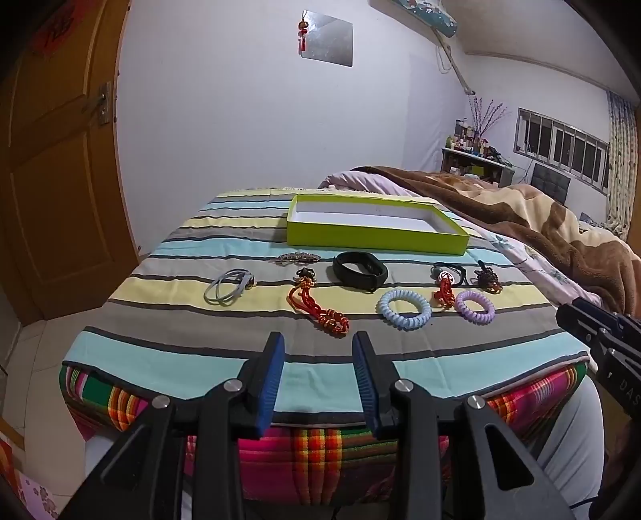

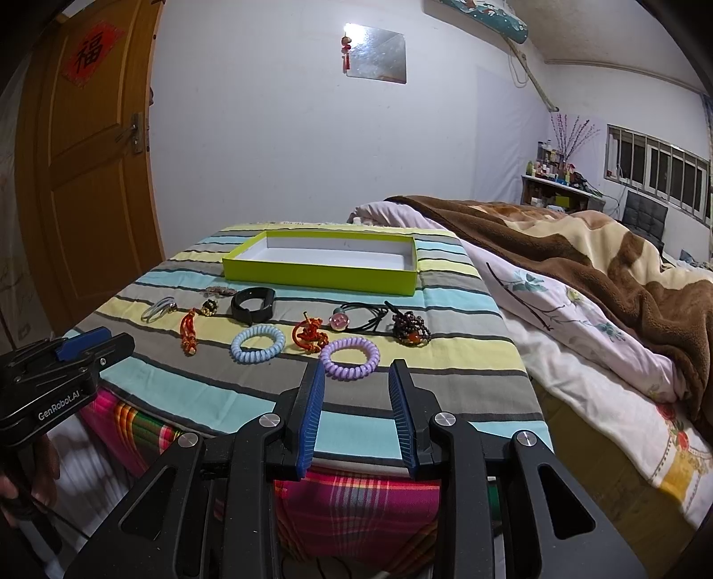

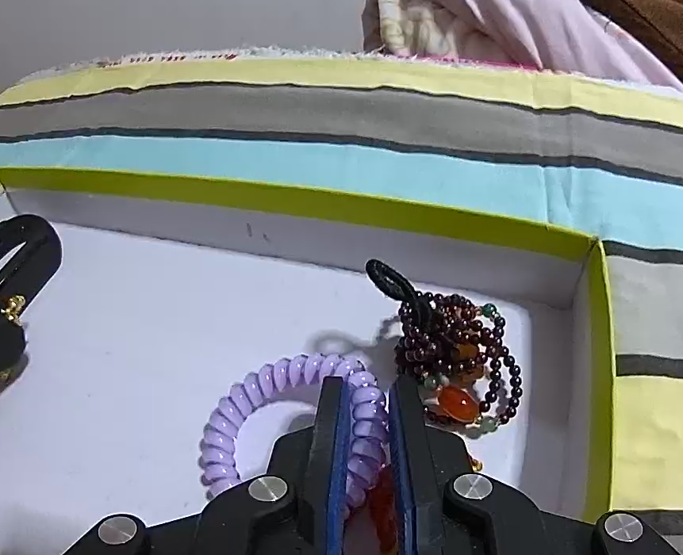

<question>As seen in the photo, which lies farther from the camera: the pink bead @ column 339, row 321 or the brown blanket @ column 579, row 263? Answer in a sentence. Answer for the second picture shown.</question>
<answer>The brown blanket is farther.</answer>
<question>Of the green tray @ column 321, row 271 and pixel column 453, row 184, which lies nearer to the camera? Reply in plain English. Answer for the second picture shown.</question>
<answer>The green tray @ column 321, row 271, by the look of it.</answer>
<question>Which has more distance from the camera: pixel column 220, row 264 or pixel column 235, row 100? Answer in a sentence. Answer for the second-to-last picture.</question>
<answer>Pixel column 235, row 100 is deeper.</answer>
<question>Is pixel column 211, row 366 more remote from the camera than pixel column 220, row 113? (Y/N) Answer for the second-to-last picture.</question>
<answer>N</answer>
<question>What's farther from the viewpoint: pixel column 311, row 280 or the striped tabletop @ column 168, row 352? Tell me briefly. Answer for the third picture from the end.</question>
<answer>Pixel column 311, row 280, by depth.</answer>
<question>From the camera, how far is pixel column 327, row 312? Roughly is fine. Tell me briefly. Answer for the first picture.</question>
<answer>Somewhere near 21 cm.</answer>
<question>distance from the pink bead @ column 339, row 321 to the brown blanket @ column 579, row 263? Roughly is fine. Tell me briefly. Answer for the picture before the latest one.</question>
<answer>70 cm</answer>
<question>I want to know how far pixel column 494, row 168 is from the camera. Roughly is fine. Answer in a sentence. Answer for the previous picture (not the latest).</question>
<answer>It's 181 cm away.</answer>
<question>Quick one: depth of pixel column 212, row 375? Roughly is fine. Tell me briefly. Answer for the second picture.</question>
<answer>About 21 cm.</answer>
